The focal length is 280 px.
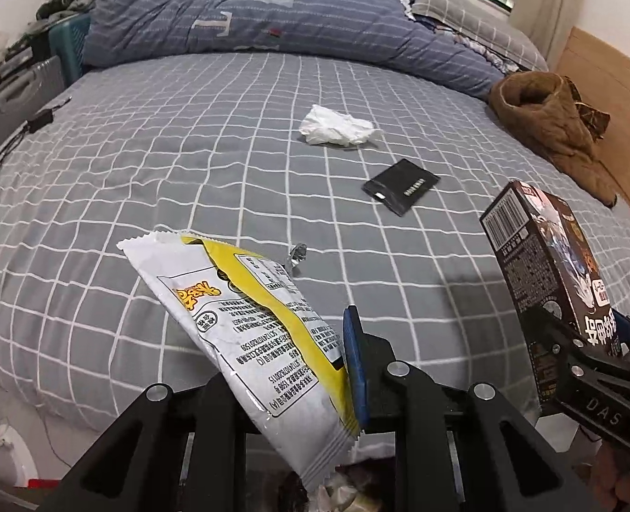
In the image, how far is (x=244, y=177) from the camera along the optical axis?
0.303 m

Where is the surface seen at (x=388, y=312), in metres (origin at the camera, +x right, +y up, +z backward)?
(0.060, -0.047, -0.224)

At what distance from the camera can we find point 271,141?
0.360 meters

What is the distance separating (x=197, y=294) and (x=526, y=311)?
0.178m

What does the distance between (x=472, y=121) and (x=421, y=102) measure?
14.5cm

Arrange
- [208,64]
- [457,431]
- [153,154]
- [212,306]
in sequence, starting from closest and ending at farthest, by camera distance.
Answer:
[457,431]
[212,306]
[153,154]
[208,64]

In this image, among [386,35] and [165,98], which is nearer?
[165,98]

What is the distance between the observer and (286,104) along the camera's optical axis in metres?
0.459

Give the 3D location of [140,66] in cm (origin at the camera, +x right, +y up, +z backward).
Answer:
(-53.7, 57.5, -59.6)

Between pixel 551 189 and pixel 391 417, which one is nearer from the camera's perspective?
pixel 391 417

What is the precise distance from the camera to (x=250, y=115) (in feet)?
1.341

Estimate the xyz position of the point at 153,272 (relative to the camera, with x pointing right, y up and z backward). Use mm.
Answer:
(-54, -6, -83)

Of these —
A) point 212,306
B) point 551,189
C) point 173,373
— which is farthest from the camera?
point 551,189

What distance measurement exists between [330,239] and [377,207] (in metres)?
0.076

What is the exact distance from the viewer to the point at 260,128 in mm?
381

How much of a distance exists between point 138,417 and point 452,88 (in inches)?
42.62

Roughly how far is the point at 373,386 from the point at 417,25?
1023 mm

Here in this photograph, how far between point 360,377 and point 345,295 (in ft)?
0.515

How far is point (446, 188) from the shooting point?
13.93 inches

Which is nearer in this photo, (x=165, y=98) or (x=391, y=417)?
(x=391, y=417)

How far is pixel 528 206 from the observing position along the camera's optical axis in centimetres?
14.2

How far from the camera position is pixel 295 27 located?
62.7 centimetres

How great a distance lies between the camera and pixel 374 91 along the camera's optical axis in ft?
1.944
